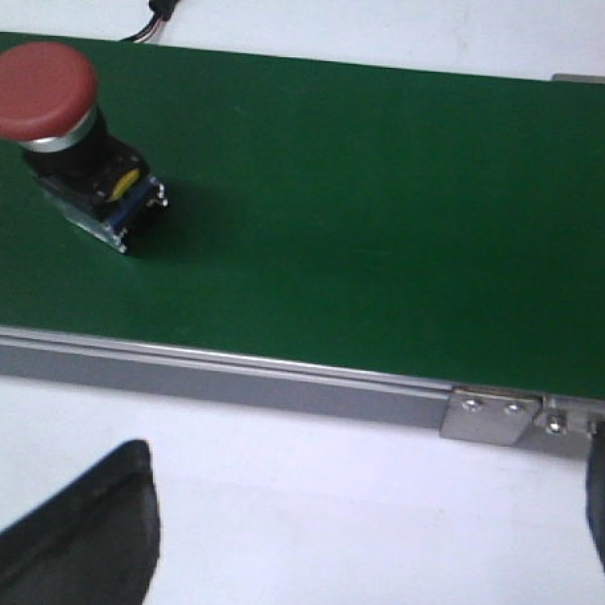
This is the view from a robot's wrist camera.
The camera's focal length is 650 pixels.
Input: Does the red-capped button lie closer than 100 mm to the tips of the claw? (yes/no)
Output: no
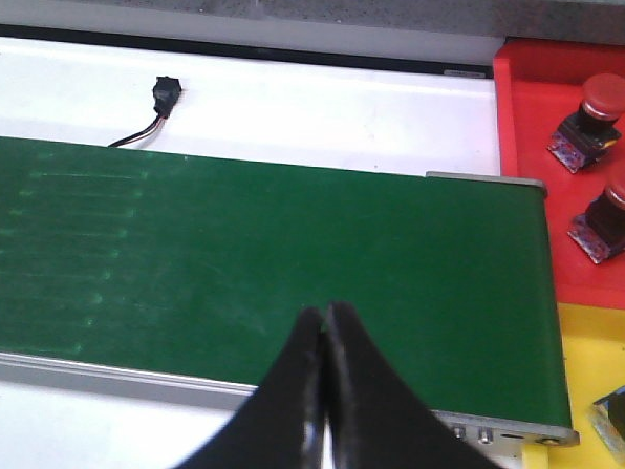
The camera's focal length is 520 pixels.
Input: Does the yellow tray @ (x=611, y=345) lie closer than 100 mm to the tips of the claw? (yes/no)
Output: no
